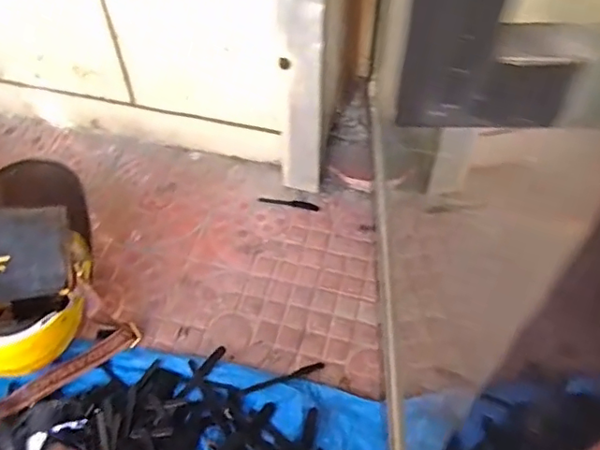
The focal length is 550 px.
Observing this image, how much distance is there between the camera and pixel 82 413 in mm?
877

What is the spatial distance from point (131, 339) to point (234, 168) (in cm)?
42.2

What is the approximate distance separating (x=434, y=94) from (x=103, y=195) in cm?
106.9

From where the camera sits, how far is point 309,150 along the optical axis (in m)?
1.066

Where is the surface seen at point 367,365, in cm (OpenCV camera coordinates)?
(11.2, 23.3, 93.8)

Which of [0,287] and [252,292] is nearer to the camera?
[0,287]

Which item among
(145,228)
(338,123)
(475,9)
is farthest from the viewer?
(338,123)

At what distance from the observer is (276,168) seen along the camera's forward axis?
1181 mm

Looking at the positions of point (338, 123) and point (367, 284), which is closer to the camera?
point (367, 284)

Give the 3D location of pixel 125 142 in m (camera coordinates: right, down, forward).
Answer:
(-0.399, -0.190, 1.254)

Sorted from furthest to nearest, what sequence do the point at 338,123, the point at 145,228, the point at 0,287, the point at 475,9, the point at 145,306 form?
the point at 338,123, the point at 145,228, the point at 145,306, the point at 0,287, the point at 475,9

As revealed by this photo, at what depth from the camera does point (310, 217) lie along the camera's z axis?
1.134 m

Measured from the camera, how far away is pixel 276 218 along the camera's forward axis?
113.2 centimetres

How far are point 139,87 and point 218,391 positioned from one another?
2.097ft

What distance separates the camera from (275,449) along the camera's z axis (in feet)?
2.820

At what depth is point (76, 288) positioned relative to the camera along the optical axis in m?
0.902

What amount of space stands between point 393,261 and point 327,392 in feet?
0.881

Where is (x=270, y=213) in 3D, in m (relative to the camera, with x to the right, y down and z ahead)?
(-0.063, -0.024, 1.141)

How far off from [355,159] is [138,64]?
0.490 meters

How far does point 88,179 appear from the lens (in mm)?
1209

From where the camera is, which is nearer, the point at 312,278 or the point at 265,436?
the point at 265,436

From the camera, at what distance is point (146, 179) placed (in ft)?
3.983

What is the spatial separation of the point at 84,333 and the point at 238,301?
27.2 centimetres
